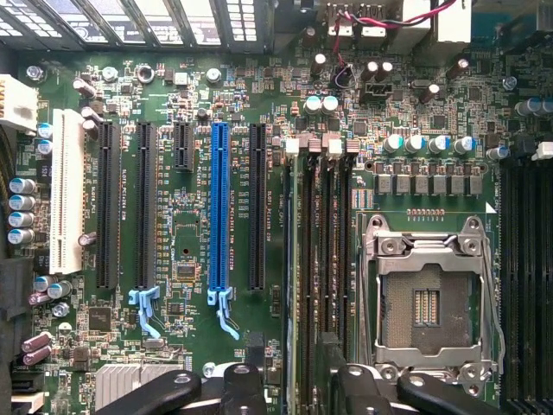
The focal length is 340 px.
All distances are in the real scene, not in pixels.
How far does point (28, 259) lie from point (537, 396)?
29.2cm

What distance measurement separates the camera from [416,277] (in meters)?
0.19

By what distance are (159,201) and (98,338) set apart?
0.08 m

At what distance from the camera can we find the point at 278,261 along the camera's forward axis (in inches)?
7.59

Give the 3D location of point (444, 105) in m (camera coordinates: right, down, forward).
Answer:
(0.098, -0.062, 0.197)

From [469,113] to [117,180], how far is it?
20.5 centimetres

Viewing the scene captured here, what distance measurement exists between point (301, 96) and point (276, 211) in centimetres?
6.8

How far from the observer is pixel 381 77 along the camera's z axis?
191 millimetres

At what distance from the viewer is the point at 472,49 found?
198 mm

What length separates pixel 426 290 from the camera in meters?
0.19

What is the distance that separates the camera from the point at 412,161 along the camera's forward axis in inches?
7.69

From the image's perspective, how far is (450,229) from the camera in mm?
195

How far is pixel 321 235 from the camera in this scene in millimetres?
192

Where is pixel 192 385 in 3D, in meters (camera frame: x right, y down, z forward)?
(-0.023, 0.048, 0.093)

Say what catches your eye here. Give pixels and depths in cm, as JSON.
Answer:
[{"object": "processor socket", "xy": [428, 302], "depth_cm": 19.2}, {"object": "ram", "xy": [294, 261], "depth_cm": 17.2}]
